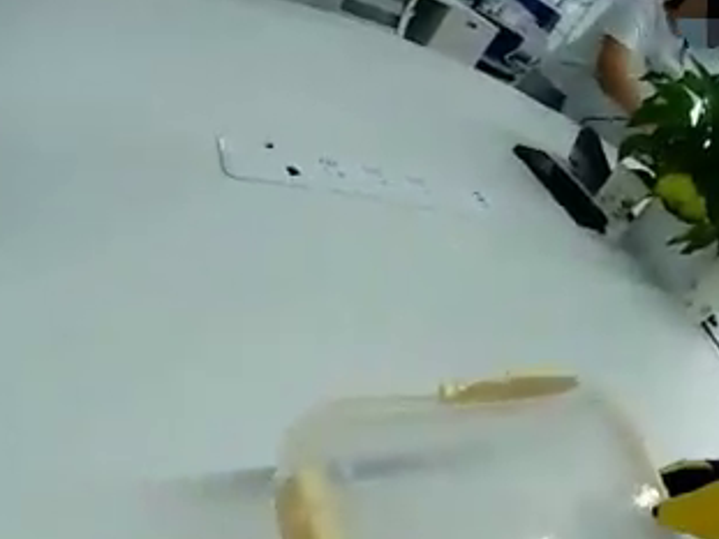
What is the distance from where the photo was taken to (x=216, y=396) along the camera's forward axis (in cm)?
20.3

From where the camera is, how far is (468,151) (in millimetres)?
578

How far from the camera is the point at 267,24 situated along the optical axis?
0.626 meters

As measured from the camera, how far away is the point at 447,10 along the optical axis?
2.850 meters

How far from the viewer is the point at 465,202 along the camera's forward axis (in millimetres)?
464

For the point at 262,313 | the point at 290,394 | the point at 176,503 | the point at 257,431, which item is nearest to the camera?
the point at 176,503

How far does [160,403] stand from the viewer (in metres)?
0.189

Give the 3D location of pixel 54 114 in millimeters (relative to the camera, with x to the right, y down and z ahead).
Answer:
(-221, -124, 296)

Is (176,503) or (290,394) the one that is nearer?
(176,503)

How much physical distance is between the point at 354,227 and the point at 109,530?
25.0 cm

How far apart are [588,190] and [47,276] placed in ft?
2.461

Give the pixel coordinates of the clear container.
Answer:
(470, 530)

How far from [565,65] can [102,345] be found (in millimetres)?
1499

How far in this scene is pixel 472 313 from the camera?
0.334m

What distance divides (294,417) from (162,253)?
115 mm

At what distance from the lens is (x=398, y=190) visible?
0.414 metres

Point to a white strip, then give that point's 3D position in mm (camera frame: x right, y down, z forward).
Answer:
[357, 170], at (-2, -84, 409)

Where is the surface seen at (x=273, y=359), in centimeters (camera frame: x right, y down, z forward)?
(-4.2, 4.3, 23.2)
